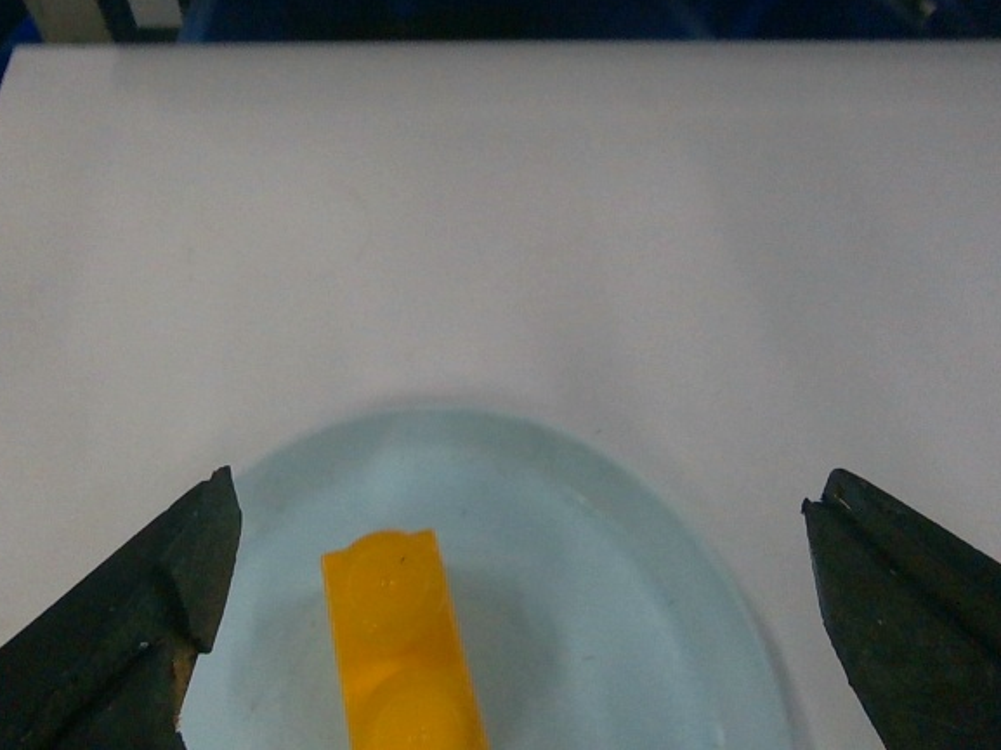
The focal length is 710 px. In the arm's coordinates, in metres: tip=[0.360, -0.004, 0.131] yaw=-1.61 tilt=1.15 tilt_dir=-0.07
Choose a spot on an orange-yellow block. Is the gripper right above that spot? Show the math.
Orange-yellow block: at (403, 636)
Spot straight below the gripper: (475, 679)
Error right in the picture ≈ -0.019 m
Error up in the picture ≈ -0.001 m
Picture right, in the arm's axes = (cos(yaw), sin(yaw)) = (cos(-1.61), sin(-1.61)) = (-0.039, -0.999)
Picture up, in the arm's axes = (-sin(yaw), cos(yaw)) = (0.999, -0.039)
Move = error right × picture right + error up × picture up = -0.019 × (-0.039, -0.999) + (-0.001) × (0.999, -0.039) = (0.000, 0.019) m
Target = tip + move = (0.360, -0.004) + (0.000, 0.019) = (0.360, 0.015) m
Length of the move = √(0.000² + 0.019²) = 0.019 m
Lined up (within 0.02 m)? 0.019 < 0.02, so yes
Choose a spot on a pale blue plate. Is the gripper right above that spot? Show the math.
Pale blue plate: at (620, 525)
Spot straight below the gripper: (475, 679)
Error right in the picture ≈ 0.046 m
Error up in the picture ≈ 0.043 m
Picture right, in the arm's axes = (cos(yaw), sin(yaw)) = (cos(-1.61), sin(-1.61)) = (-0.039, -0.999)
Picture up, in the arm's axes = (-sin(yaw), cos(yaw)) = (0.999, -0.039)
Move = error right × picture right + error up × picture up = 0.046 × (-0.039, -0.999) + 0.043 × (0.999, -0.039) = (0.041, -0.048) m
Target = tip + move = (0.360, -0.004) + (0.041, -0.048) = (0.401, -0.052) m
Length of the move = √(0.041² + (-0.048)²) = 0.063 m
Lined up (within 0.02 m)? 0.063 ≥ 0.02, so no
